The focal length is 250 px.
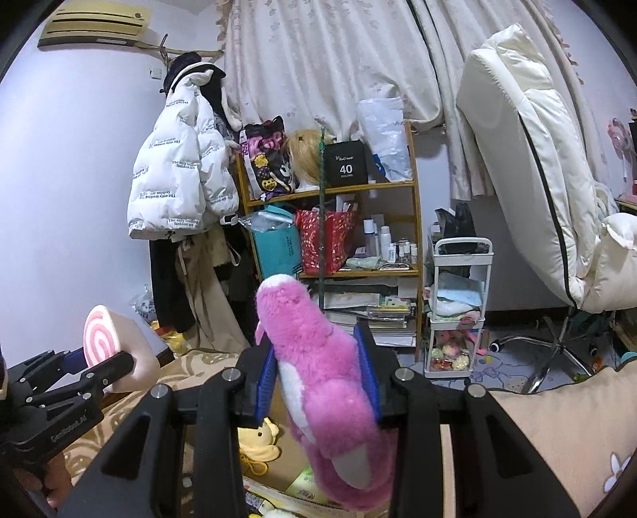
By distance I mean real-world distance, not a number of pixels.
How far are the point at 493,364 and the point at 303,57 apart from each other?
1.642m

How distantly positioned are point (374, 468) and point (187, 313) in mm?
1138

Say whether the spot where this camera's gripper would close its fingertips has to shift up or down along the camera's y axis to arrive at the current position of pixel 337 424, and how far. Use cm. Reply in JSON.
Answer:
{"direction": "down", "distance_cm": 1.7}

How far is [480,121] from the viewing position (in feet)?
1.857

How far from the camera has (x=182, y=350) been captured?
3.419 feet

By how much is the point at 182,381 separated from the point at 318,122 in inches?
43.19

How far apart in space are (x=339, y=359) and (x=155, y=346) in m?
1.412

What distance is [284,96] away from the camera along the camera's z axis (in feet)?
3.150

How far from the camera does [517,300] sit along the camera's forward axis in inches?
38.04

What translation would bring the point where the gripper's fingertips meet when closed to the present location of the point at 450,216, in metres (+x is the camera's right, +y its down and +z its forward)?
(0.398, -0.182, 0.522)

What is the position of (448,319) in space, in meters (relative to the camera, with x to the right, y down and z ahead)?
(0.431, 0.182, 0.717)

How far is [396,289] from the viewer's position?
0.990 metres

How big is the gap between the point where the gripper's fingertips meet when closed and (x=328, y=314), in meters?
0.925

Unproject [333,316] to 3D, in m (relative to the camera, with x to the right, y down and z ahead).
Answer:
(0.065, 0.220, 1.035)

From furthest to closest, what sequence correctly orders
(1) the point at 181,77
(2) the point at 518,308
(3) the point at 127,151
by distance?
1. (2) the point at 518,308
2. (3) the point at 127,151
3. (1) the point at 181,77

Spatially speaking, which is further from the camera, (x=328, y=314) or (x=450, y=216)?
(x=328, y=314)

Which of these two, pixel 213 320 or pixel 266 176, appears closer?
pixel 266 176

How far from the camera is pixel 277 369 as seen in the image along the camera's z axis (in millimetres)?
94

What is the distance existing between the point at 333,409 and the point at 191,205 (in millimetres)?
832

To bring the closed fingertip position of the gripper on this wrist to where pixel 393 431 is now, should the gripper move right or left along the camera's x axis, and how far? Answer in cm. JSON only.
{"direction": "right", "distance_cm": 2.5}

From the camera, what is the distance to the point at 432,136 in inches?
35.48

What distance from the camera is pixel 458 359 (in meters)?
0.803

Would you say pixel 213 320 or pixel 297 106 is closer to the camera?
pixel 297 106

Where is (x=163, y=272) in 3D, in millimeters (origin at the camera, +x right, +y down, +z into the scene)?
(-668, 34, 915)

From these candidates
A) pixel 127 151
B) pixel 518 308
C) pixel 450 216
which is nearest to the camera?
pixel 450 216

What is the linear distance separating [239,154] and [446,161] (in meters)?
0.893

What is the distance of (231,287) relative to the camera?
1.166 meters
